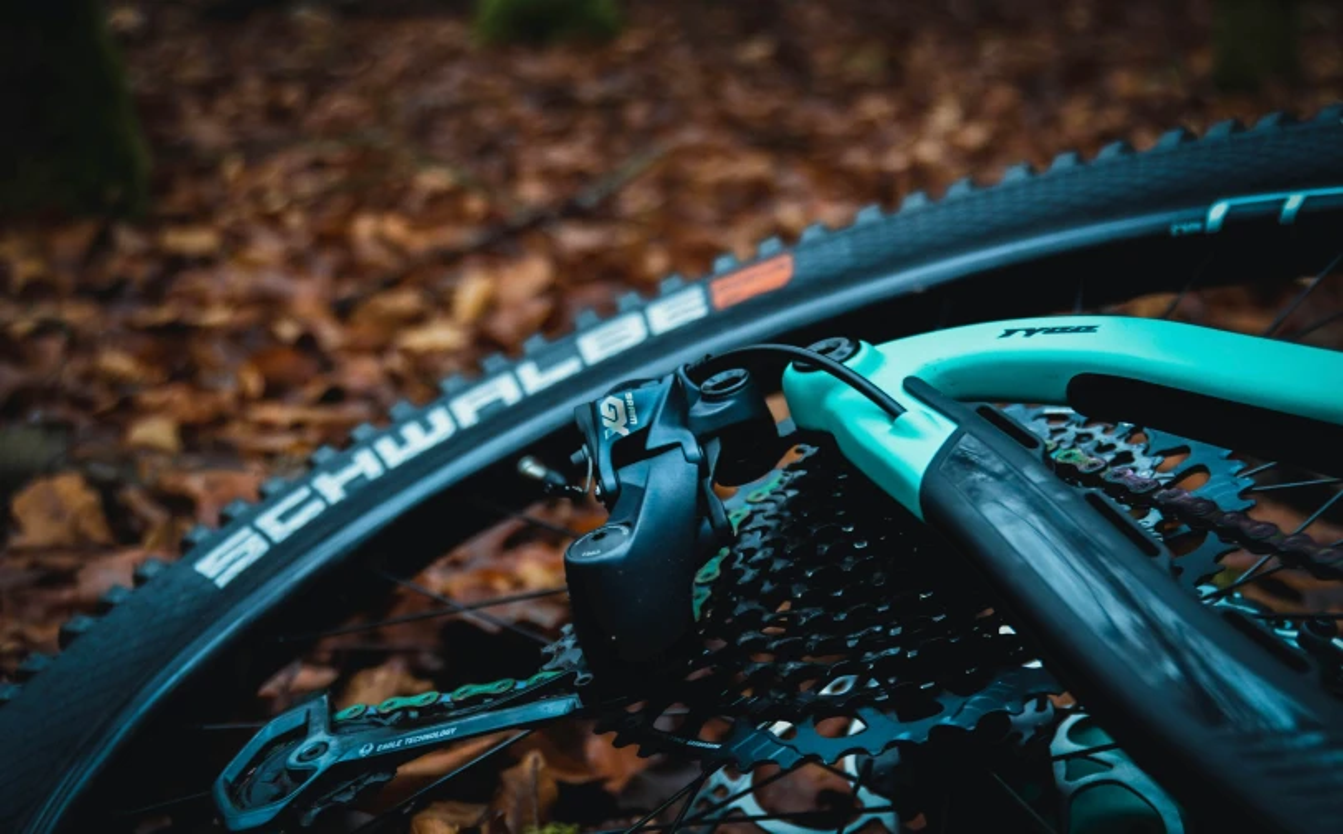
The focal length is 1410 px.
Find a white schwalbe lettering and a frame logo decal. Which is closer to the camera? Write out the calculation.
White schwalbe lettering: pixel (442, 431), depth ≈ 46.8 cm
Frame logo decal: pixel (1049, 330), depth ≈ 39.1 cm
Compare the depths: 39.1 < 46.8
Closer: frame logo decal
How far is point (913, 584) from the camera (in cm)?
37.0
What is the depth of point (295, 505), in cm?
45.7
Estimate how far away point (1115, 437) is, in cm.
39.6
